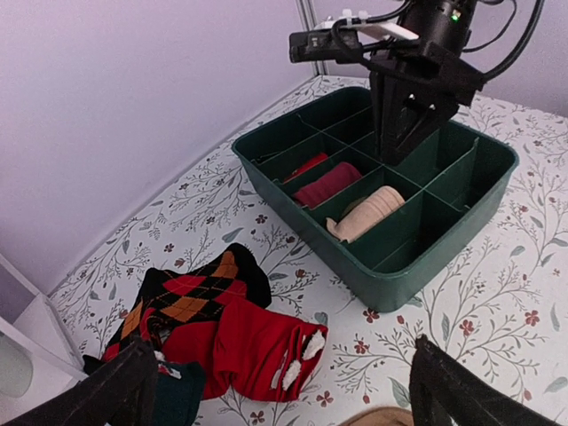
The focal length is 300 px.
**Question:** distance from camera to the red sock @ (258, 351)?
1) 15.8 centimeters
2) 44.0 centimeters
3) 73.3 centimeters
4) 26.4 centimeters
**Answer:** 4)

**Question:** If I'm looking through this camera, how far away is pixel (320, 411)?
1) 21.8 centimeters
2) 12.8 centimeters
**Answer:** 1)

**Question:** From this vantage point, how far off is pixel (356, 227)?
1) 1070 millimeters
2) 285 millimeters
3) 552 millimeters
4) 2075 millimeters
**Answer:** 2)

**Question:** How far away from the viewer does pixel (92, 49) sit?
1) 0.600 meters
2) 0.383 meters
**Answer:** 2)

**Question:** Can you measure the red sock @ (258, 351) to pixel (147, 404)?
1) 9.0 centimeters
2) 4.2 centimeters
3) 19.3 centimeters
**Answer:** 3)

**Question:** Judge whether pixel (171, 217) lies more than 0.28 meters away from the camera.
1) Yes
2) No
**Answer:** 1)

